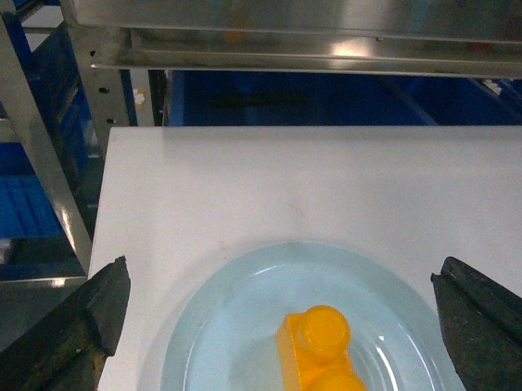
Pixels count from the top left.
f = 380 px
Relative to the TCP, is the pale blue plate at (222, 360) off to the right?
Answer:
no
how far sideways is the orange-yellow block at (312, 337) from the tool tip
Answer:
right by 2.4cm
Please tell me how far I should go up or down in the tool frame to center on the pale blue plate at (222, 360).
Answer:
down by 13.3cm
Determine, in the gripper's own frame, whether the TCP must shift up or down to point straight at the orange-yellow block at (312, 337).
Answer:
down
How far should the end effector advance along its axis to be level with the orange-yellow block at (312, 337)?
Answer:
4.9cm
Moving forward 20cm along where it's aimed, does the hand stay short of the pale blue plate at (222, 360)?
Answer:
no
